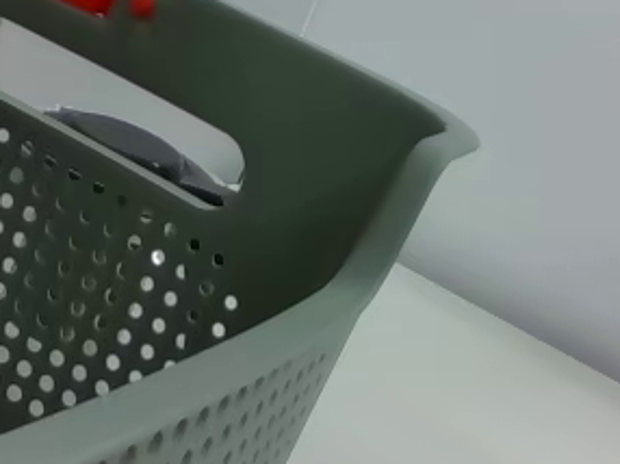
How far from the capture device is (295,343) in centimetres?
27.7

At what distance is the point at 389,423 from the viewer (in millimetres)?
671

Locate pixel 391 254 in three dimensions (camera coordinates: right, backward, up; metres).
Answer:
(0.019, -0.321, -0.005)

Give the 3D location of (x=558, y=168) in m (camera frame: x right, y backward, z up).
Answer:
(0.170, -0.933, 0.044)

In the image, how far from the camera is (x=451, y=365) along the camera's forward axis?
796 millimetres

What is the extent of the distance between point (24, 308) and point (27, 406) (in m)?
0.034

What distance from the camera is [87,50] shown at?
0.432 meters

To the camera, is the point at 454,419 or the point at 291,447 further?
the point at 454,419

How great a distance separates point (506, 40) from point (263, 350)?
2.295ft

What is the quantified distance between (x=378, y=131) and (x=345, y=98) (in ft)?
0.049

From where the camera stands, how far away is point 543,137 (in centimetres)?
93.4

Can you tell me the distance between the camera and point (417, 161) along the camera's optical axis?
0.322 metres

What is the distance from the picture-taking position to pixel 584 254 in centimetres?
93.5

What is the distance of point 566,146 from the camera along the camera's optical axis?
3.048 feet

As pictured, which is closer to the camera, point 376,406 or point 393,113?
point 393,113

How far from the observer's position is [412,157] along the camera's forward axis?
323 millimetres

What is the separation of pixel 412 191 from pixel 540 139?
2.072 feet

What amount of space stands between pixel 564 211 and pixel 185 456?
70.3 centimetres

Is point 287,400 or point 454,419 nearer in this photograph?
point 287,400

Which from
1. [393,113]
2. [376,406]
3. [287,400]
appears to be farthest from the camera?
[376,406]

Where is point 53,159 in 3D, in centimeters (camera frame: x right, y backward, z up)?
(-8.8, -44.7, 2.5)

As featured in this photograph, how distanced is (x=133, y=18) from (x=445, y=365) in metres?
0.418

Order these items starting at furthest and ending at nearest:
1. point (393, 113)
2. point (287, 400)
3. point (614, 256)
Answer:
point (614, 256), point (393, 113), point (287, 400)
